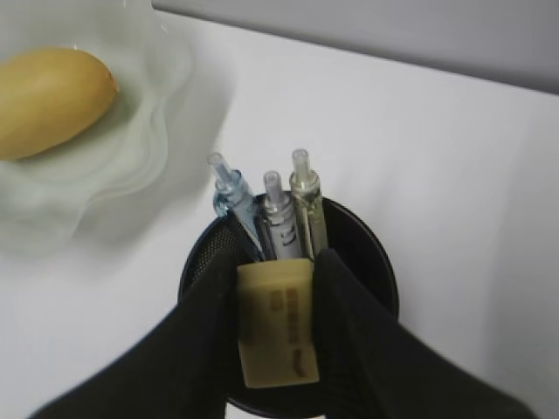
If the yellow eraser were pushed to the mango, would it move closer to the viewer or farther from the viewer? farther
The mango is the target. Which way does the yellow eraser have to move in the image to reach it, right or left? left
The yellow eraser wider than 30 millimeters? no
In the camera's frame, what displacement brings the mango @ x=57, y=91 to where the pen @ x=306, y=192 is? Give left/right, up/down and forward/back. 149 millimeters to the right, 63 millimeters down and 118 millimeters back
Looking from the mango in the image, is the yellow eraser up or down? down
